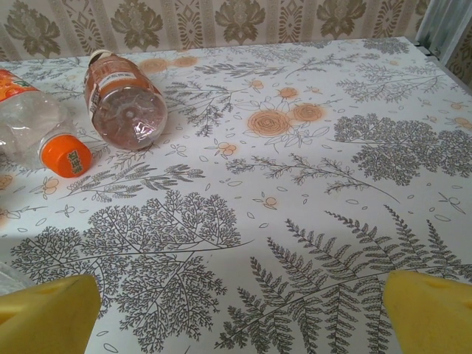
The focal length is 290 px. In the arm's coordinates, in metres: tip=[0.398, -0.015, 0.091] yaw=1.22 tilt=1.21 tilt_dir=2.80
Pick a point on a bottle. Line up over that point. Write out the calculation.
Bottle: pixel (127, 107)
Where the gripper would land: (246, 348)
Error right in the image ~ -0.082 m
Error up in the image ~ 0.148 m
Image right, in the arm's axes = (cos(yaw), sin(yaw)) = (cos(1.22), sin(1.22)) = (0.344, 0.939)
Image up, in the arm's axes = (-sin(yaw), cos(yaw)) = (-0.939, 0.344)
Move = error right * image right + error up * image up = -0.082 * (0.344, 0.939) + 0.148 * (-0.939, 0.344) = (-0.167, -0.026) m
Goal = tip + move = (0.398, -0.015) + (-0.167, -0.026) = (0.231, -0.041) m
Distance to move = sqrt((-0.167)**2 + (-0.026)**2) = 0.169 m
Lined up to begin with (within 0.02 m)? 0.169 >= 0.02, so no
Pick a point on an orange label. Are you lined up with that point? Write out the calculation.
Orange label: pixel (12, 85)
Where the gripper would land: (246, 348)
Error right in the image ~ -0.184 m
Error up in the image ~ 0.180 m
Image right, in the arm's axes = (cos(yaw), sin(yaw)) = (cos(1.22), sin(1.22)) = (0.344, 0.939)
Image up, in the arm's axes = (-sin(yaw), cos(yaw)) = (-0.939, 0.344)
Move = error right * image right + error up * image up = -0.184 * (0.344, 0.939) + 0.180 * (-0.939, 0.344) = (-0.232, -0.111) m
Goal = tip + move = (0.398, -0.015) + (-0.232, -0.111) = (0.166, -0.126) m
Distance to move = sqrt((-0.232)**2 + (-0.111)**2) = 0.257 m
Lined up (within 0.02 m)? 0.257 >= 0.02, so no
